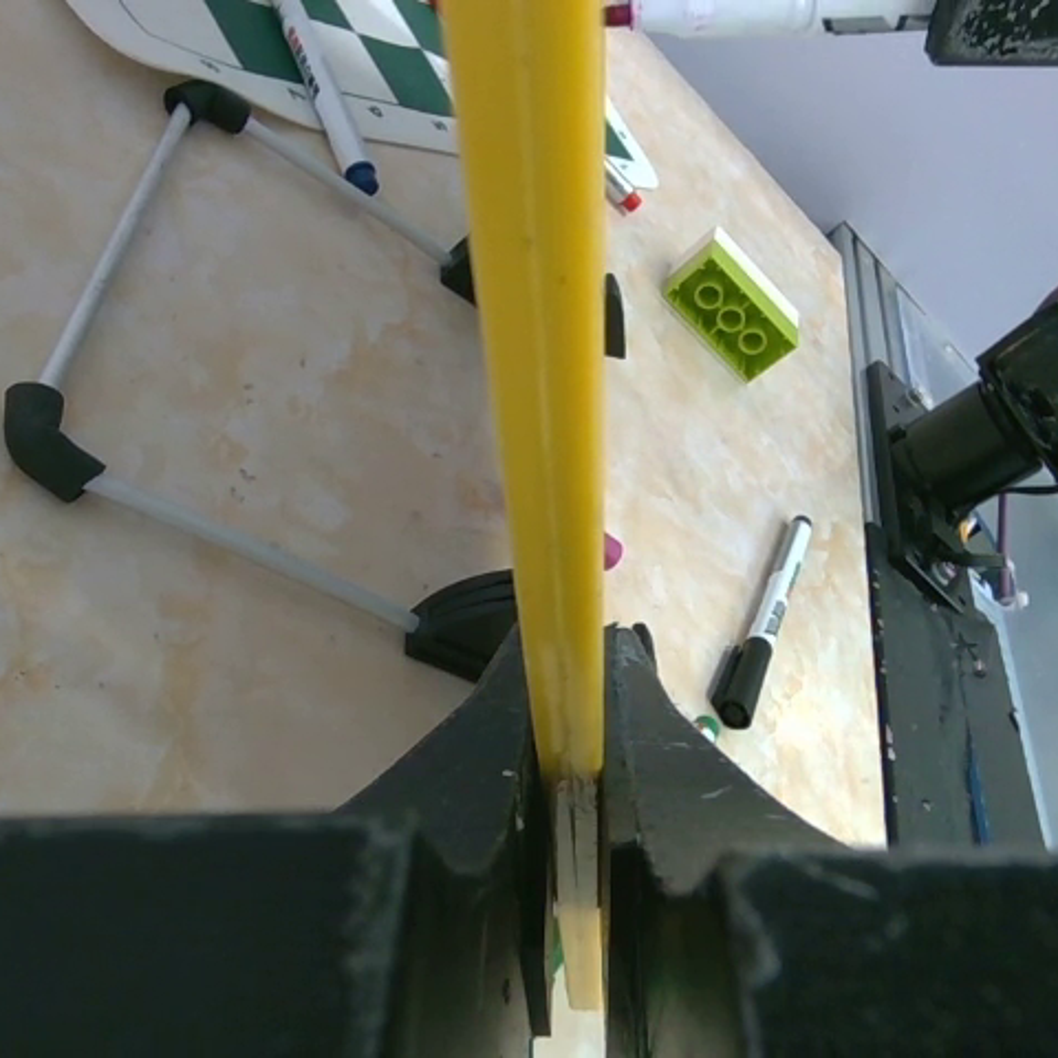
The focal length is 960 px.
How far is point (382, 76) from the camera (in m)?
0.372
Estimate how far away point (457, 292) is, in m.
0.337
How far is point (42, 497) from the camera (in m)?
0.195
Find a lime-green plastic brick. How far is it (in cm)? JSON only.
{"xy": [730, 303], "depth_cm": 46.6}
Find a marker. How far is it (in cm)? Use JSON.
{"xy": [327, 111], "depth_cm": 32.3}
